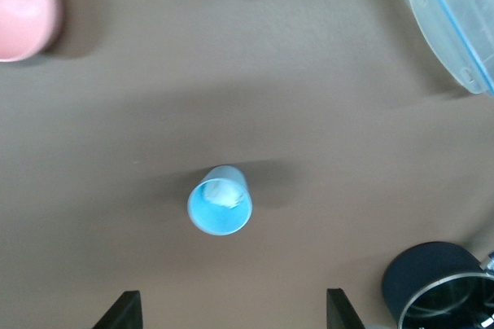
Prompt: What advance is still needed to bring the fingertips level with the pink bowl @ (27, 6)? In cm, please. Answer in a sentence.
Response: For the fingertips to be even with the pink bowl @ (27, 6), the arm must advance 24.2 cm.

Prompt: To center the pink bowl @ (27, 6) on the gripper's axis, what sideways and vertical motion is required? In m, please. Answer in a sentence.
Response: The alignment correction needed for the pink bowl @ (27, 6) in the gripper's frame is 0.261 m to the left and 0.239 m up.

